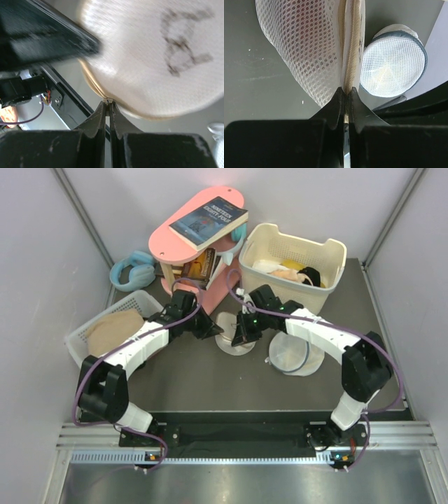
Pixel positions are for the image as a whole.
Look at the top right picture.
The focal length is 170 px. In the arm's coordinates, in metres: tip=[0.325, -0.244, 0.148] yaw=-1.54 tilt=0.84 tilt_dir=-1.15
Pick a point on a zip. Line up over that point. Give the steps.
Zip: at (350, 39)
Going straight down, the gripper lands at: (328, 78)
Offset right in the picture ≈ 0.007 m
Offset up in the picture ≈ 0.046 m
Picture right, in the arm's axes = (cos(yaw), sin(yaw)) = (cos(-1.54), sin(-1.54)) = (0.031, -1.000)
Picture up, in the arm's axes = (-sin(yaw), cos(yaw)) = (1.000, 0.031)
Move = offset right × picture right + offset up × picture up = 0.007 × (0.031, -1.000) + 0.046 × (1.000, 0.031) = (0.046, -0.006) m
Goal = tip + move = (0.325, -0.244) + (0.046, -0.006) = (0.371, -0.250) m
Distance to move = √(0.046² + (-0.006)²) = 0.046 m
Already lined up (within 0.02 m)? 0.046 ≥ 0.02, so no
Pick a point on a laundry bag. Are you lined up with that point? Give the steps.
Laundry bag: at (300, 26)
Going straight down, the gripper lands at: (328, 78)
Offset right in the picture ≈ 0.002 m
Offset up in the picture ≈ 0.042 m
Picture right, in the arm's axes = (cos(yaw), sin(yaw)) = (cos(-1.54), sin(-1.54)) = (0.031, -1.000)
Picture up, in the arm's axes = (-sin(yaw), cos(yaw)) = (1.000, 0.031)
Move = offset right × picture right + offset up × picture up = 0.002 × (0.031, -1.000) + 0.042 × (1.000, 0.031) = (0.042, -0.001) m
Goal = tip + move = (0.325, -0.244) + (0.042, -0.001) = (0.367, -0.245) m
Distance to move = √(0.042² + (-0.001)²) = 0.042 m
Lined up (within 0.02 m)? 0.042 ≥ 0.02, so no
